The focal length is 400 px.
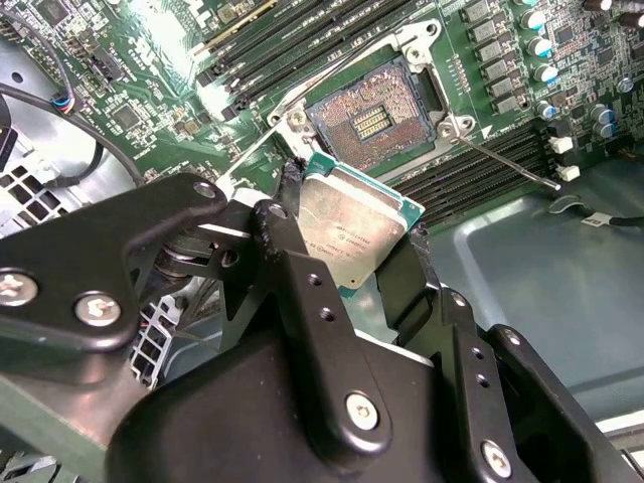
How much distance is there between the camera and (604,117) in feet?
0.72

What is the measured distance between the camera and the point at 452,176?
245mm

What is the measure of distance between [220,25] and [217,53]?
0.01 m

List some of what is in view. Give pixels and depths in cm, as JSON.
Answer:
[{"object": "cpu", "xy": [352, 226], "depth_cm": 14.5}, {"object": "lever", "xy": [508, 163], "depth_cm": 19.8}]

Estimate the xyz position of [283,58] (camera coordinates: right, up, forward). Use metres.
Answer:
(-0.019, 0.094, 0.206)

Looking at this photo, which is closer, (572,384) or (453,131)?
(572,384)

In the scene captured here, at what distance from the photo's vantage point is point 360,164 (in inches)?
9.46

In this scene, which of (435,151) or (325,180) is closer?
(325,180)

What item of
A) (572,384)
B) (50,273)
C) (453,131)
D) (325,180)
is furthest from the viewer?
(453,131)

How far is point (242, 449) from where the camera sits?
0.187 feet

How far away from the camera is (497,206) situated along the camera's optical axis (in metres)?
0.26

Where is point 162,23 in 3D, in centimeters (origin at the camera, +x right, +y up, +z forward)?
(-8.0, 11.0, 20.0)

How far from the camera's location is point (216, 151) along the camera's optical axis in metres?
0.24

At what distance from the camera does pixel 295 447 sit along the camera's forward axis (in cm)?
6.1

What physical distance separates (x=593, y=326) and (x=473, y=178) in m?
0.11

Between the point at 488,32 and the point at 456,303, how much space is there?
0.494ft

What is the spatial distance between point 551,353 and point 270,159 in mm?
180

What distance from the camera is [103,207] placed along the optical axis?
0.08 meters
